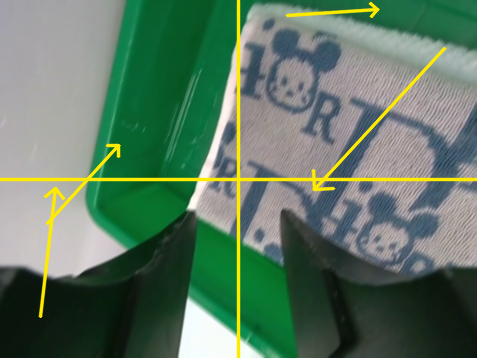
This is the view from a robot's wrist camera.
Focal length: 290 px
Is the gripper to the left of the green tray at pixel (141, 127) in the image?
Nope.
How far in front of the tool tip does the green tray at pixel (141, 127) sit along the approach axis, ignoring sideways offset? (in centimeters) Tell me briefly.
Close to 8 cm.
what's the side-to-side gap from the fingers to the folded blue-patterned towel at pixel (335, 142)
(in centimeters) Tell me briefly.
Approximately 6 cm right.
